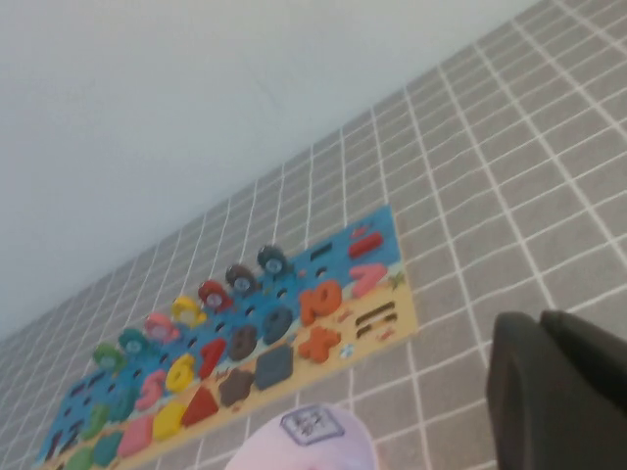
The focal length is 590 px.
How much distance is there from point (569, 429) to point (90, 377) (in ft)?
2.288

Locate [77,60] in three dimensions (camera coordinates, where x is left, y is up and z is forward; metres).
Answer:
(0.286, 0.228, 0.749)

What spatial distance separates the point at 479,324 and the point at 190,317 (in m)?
0.333

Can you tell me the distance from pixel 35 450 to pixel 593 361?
2.274ft

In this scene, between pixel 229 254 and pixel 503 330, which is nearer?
pixel 503 330

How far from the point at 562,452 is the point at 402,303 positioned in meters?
0.375

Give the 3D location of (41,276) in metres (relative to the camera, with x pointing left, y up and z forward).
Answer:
(0.426, -0.057, 0.964)

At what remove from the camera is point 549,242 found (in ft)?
1.284

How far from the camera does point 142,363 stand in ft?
2.071

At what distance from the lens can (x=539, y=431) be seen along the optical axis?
7.2 cm

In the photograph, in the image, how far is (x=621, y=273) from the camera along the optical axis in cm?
33.7

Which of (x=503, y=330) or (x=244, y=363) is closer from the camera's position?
(x=503, y=330)

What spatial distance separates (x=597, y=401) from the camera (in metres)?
0.079

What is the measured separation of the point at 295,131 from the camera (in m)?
0.791

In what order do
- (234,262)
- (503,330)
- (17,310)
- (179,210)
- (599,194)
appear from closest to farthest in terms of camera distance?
(503,330) < (599,194) < (234,262) < (179,210) < (17,310)

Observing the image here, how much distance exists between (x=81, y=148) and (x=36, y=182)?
0.096 m

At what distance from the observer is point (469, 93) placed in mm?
619

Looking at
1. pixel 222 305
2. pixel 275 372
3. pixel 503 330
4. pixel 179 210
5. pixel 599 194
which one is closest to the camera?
pixel 503 330

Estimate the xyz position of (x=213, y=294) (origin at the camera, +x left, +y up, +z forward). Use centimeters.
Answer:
(9.3, -5.3, 59.4)

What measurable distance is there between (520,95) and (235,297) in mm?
335

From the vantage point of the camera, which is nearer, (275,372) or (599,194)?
(599,194)

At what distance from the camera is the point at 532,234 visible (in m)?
0.406

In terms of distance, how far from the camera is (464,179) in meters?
0.507
